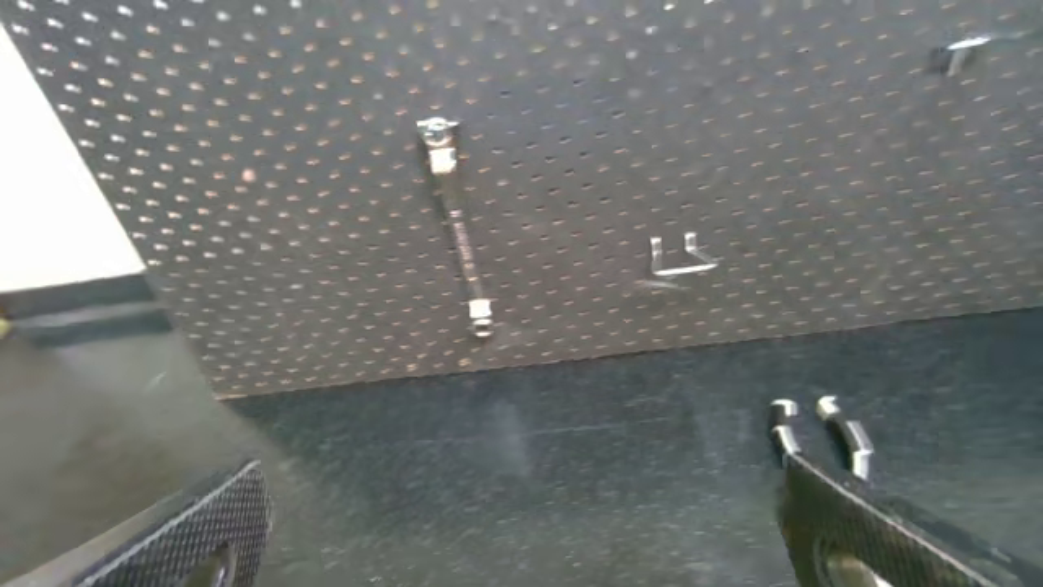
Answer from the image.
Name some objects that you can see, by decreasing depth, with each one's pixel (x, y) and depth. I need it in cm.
metal pegboard hook: [691, 247], 43.6 cm
black pegboard: [641, 175], 40.5 cm
silver wrench: [437, 134], 38.3 cm
metal pegboard hook: [952, 59], 35.6 cm

